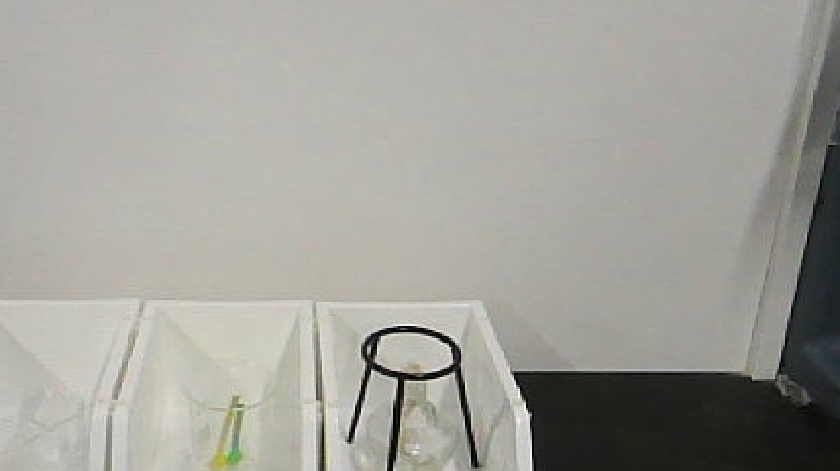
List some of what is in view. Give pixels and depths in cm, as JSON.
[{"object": "clear glass dishes", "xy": [35, 449], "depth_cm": 86.3}, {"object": "clear beaker in bin", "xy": [225, 447], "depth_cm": 86.1}, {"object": "yellow green stirring sticks", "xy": [229, 451], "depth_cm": 85.6}, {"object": "black wire tripod stand", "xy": [370, 361], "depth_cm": 93.3}, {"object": "clear glass flask", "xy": [421, 425], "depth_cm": 85.1}]
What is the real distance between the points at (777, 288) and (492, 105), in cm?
34.4
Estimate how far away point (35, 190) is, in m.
0.941
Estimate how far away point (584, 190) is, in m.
0.943
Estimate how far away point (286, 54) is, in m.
0.895
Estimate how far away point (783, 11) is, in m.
0.882
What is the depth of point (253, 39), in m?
0.887
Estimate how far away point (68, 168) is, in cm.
92.9
